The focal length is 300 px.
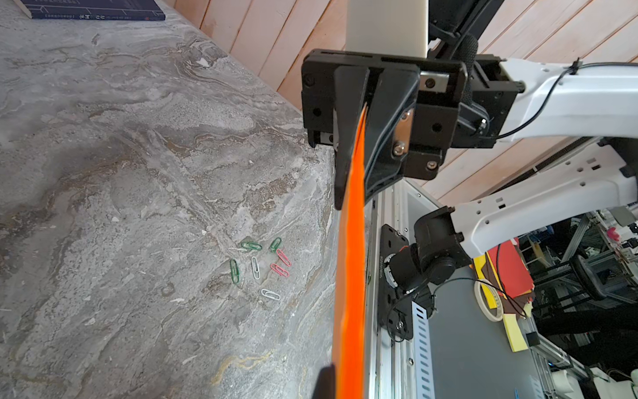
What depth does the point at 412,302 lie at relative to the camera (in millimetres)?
490

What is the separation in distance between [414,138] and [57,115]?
0.37m

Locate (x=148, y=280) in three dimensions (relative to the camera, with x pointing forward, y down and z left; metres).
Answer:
(0.295, 0.073, 0.163)

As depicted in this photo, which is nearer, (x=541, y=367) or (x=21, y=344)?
(x=21, y=344)

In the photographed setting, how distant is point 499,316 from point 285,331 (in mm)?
551

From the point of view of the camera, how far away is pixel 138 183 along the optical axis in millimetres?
340

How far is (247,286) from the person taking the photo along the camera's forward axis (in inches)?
13.76

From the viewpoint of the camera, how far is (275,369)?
318 mm

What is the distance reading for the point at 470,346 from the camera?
0.54 metres

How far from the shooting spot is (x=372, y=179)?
0.524ft

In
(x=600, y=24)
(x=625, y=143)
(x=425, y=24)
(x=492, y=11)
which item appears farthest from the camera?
(x=600, y=24)

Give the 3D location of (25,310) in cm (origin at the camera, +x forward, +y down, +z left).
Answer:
(23.8, 7.9, 22.3)

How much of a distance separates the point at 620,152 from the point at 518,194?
110mm

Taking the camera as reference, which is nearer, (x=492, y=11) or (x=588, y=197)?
(x=492, y=11)

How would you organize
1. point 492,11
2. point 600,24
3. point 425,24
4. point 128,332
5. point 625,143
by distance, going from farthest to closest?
point 600,24
point 625,143
point 128,332
point 492,11
point 425,24

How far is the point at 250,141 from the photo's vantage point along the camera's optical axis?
0.48 metres

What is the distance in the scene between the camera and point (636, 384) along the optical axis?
0.68 metres

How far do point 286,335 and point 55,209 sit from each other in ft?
0.82

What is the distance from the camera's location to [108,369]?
0.806 feet

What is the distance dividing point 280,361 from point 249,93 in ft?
1.34

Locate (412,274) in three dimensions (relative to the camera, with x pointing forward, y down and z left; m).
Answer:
(0.459, 0.111, -0.148)

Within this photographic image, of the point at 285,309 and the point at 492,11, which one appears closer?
the point at 492,11

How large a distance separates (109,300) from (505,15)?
67.6 centimetres
